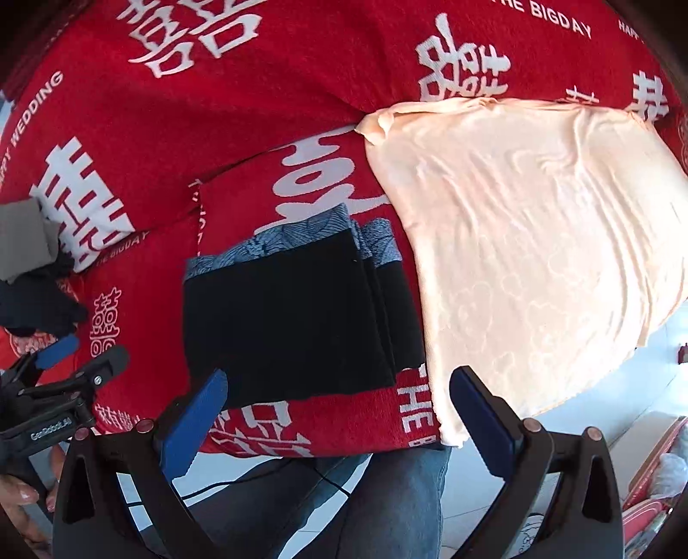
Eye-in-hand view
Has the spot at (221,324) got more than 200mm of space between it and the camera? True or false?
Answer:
True.
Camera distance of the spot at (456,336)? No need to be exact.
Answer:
280mm.
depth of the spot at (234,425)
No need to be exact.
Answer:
343mm.
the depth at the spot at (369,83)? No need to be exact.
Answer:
313mm.
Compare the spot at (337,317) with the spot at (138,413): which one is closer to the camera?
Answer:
The spot at (337,317).
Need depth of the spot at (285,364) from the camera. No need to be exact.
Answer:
257mm.
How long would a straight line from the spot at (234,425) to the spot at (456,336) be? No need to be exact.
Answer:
334mm.
